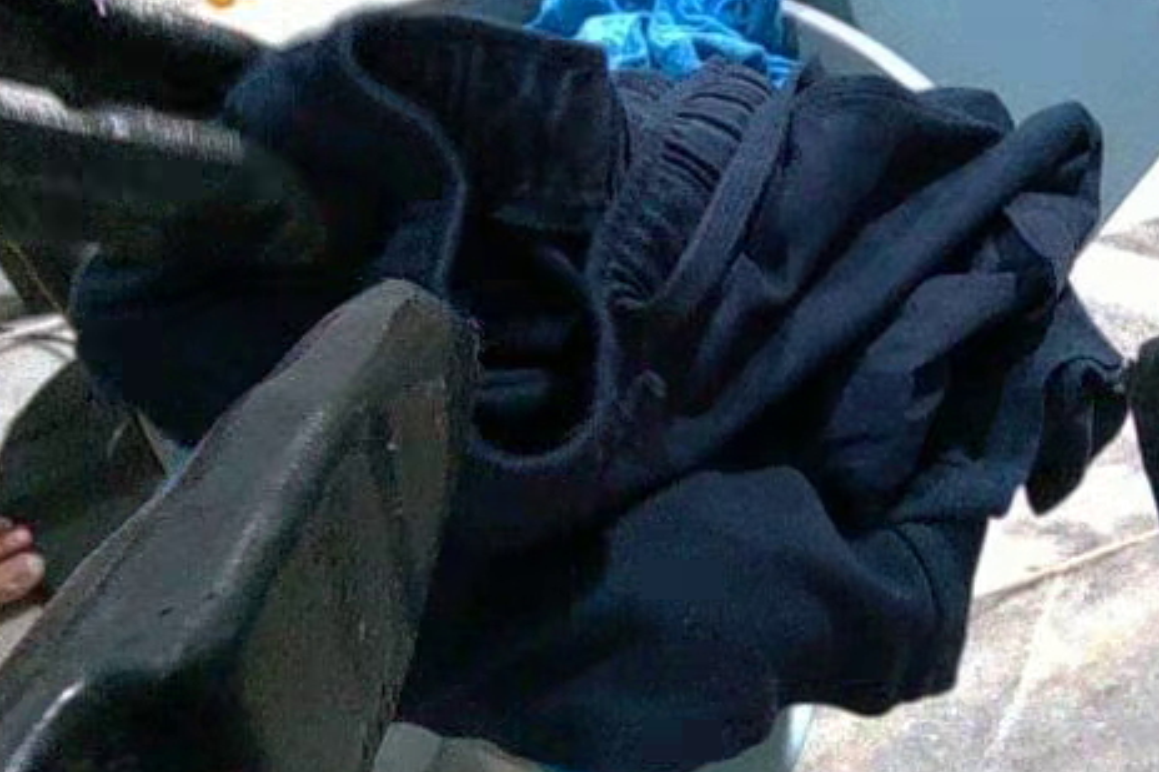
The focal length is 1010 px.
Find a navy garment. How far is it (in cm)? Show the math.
Location: (790, 343)
Endpoints: (540, 761), (639, 76)
Span in pixels = √((639 - 540)² + (761 - 76)²) = 692 px
Real span ≈ 20.6 cm
Distance from the camera = focal length · real span / span in pixels = 1010 · 20.6 / 692 = 30.1 cm
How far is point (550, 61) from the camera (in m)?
0.22
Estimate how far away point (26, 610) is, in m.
0.80
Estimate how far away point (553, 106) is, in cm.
22.8
